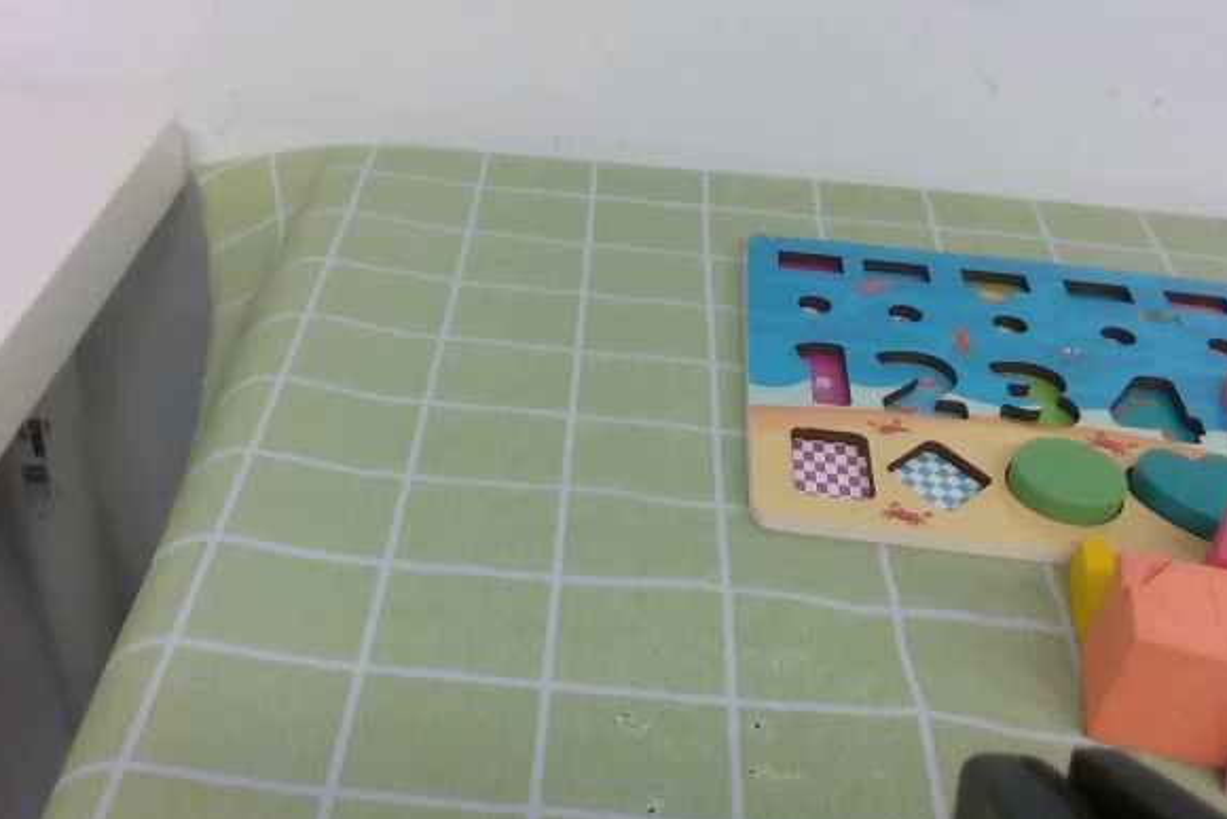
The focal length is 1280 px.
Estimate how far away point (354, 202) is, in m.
0.563
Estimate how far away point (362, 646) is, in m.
0.350
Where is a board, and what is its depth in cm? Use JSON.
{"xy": [796, 504], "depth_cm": 40.2}
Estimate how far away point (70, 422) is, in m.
0.709
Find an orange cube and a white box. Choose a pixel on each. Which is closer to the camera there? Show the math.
Orange cube: at (1166, 657), depth ≈ 31.5 cm
White box: at (13, 360), depth ≈ 44.9 cm
Compare the depths: 31.5 < 44.9
Answer: orange cube
